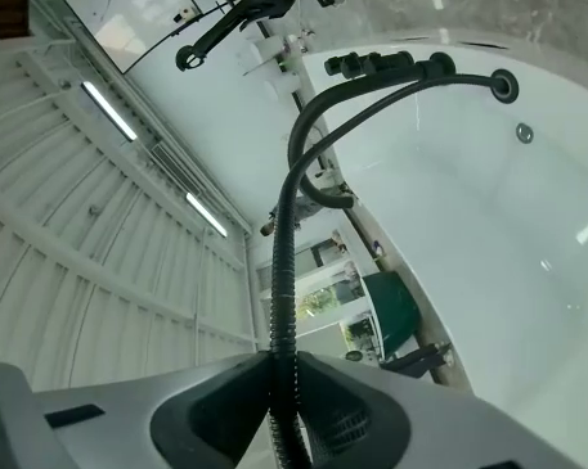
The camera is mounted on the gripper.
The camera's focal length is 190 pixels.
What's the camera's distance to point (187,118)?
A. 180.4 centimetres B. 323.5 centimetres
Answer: B
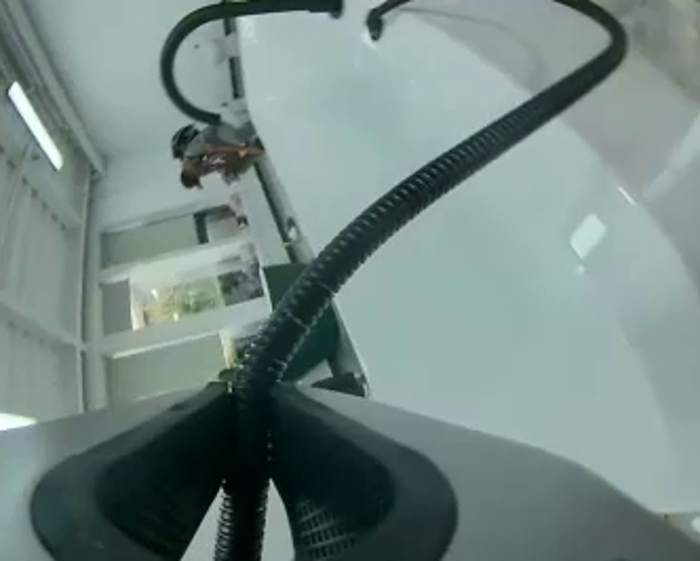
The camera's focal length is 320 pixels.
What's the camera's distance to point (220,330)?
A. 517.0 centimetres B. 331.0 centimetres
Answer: B
